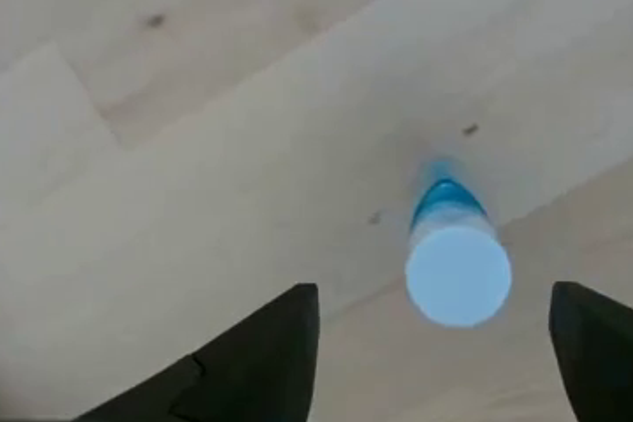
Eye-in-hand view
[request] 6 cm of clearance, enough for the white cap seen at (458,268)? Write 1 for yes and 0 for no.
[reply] 1
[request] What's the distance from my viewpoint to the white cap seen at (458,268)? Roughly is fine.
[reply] 13 cm.
